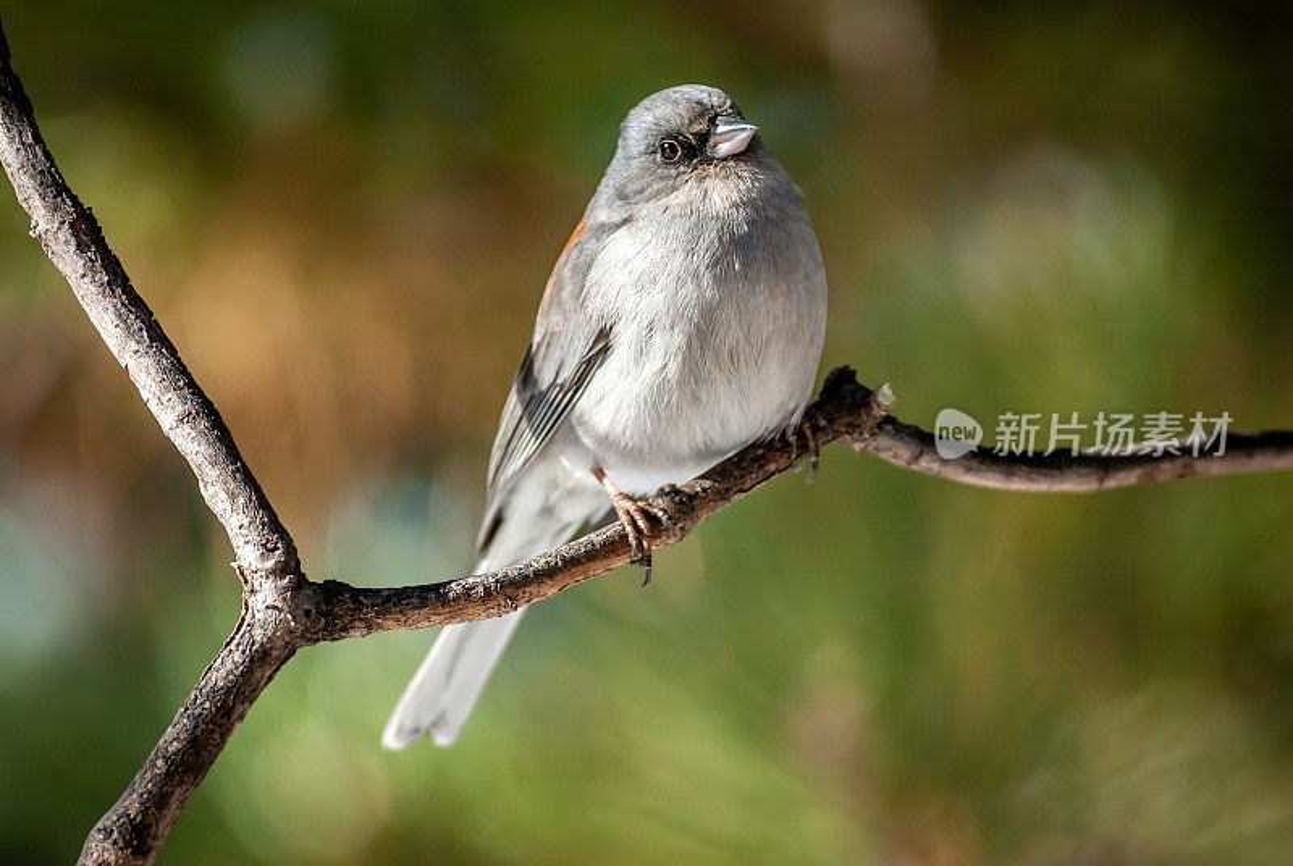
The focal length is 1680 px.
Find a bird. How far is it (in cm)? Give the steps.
Pixel: (644, 361)
Edge pixels: (396, 748), (760, 138)
Span in the image = √((760 − 396)² + (748 − 138)²) = 710 px
True span ≈ 13.0 cm
Depth = focal length × true span / span in the image = 1680 × 13.0 / 710 = 30.8 cm
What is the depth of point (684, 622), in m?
0.351
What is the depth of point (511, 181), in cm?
38.0
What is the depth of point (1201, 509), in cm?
34.2
